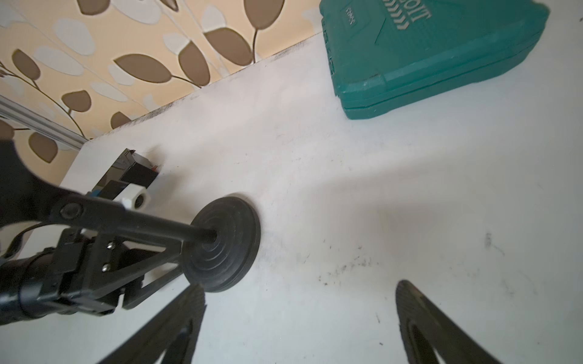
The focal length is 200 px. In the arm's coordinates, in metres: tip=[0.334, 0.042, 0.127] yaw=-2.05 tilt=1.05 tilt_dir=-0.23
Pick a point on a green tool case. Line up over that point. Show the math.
Green tool case: at (407, 49)
Spot straight below the gripper: (347, 301)
Gap right in the image ~ 0.100 m
Gap up in the image ~ 0.215 m
Image right, in the arm's axes = (cos(yaw), sin(yaw)) = (cos(-2.05), sin(-2.05)) = (-0.461, -0.887)
Image up, in the arm's axes = (-sin(yaw), cos(yaw)) = (0.887, -0.461)
Move = gap right * image right + gap up * image up = 0.100 * (-0.461, -0.887) + 0.215 * (0.887, -0.461) = (0.145, -0.188) m
New position = tip + move = (0.334, 0.042) + (0.145, -0.188) = (0.479, -0.146) m
Distance to move = sqrt(0.145**2 + (-0.188)**2) = 0.237 m
Lined up before the move (within 0.02 m)? 0.237 >= 0.02, so no
